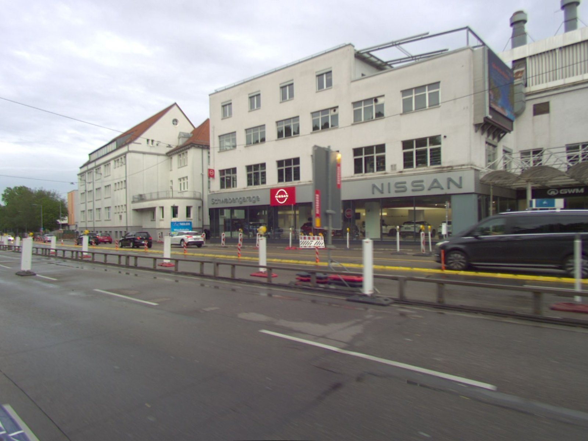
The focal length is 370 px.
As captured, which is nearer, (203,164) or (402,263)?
(402,263)

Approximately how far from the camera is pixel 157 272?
43.1 ft

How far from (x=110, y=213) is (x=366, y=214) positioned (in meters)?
44.2

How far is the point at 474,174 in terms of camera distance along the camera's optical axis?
84.0ft

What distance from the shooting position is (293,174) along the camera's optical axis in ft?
130

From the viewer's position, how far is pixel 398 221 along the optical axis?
1795 inches

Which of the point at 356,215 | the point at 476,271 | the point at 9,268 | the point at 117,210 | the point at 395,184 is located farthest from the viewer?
the point at 117,210

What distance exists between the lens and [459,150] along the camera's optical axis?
2631 cm

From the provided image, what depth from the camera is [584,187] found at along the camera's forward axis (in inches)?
1189

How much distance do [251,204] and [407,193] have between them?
16.2 m

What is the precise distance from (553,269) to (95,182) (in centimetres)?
7386

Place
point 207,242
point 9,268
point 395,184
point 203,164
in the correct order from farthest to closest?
point 203,164 → point 207,242 → point 395,184 → point 9,268

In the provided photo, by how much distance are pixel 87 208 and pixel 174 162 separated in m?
28.1

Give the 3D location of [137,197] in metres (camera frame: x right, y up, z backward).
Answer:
(-24.21, 3.41, -55.57)

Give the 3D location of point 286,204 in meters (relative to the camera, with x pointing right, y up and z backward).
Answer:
(-0.81, 1.50, -35.04)

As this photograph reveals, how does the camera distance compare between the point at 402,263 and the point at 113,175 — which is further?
the point at 113,175

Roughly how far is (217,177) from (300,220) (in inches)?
421

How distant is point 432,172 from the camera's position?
27.4 metres

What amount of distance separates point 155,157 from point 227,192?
2362cm

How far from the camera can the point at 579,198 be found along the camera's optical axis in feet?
106

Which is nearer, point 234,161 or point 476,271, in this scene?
point 476,271

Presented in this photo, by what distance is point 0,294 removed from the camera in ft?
27.4

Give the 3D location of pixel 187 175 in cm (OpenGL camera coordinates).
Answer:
(-1584, 655, -5374)
